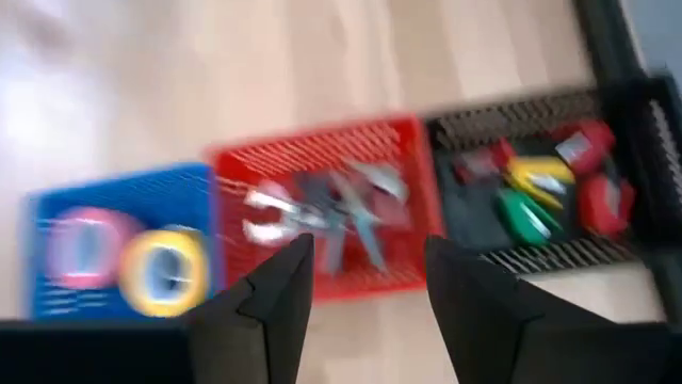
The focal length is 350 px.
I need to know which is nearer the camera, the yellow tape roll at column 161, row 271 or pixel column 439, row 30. the yellow tape roll at column 161, row 271
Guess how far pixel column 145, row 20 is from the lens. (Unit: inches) approximately 13.2 inches
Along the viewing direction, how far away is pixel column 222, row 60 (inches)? approximately 12.5 inches
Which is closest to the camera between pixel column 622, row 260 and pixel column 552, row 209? pixel column 622, row 260
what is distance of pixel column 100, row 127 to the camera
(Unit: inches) approximately 12.9 inches
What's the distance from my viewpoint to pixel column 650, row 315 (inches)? approximately 9.3 inches
